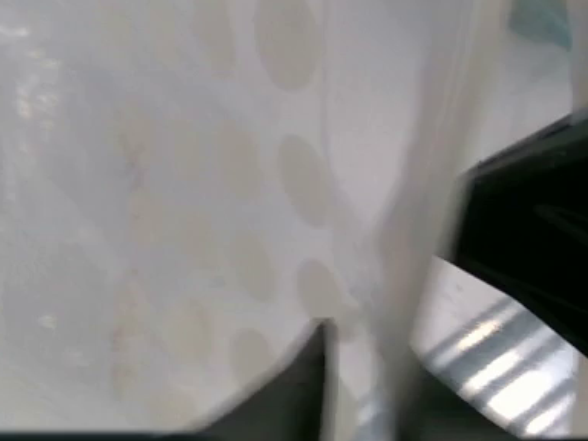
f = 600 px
Relative to the camera, pixel (8, 37) sits at a depth of 30.7 cm.
As the crow flies, pixel (438, 331) to pixel (343, 300) is 6.2 cm.
The estimated depth of pixel (343, 300) from the camera is 33.2 cm.
The range from the camera to pixel (133, 398) is 32.0 cm.
The z-distance from the camera to pixel (438, 331) is 34.4 cm.
In camera coordinates, pixel (261, 362) has a depth of 32.9 cm.
Judging by eye, pixel (26, 386) is 31.2 cm from the camera.
Pixel (209, 83) appears at a camera distance of 32.2 cm.
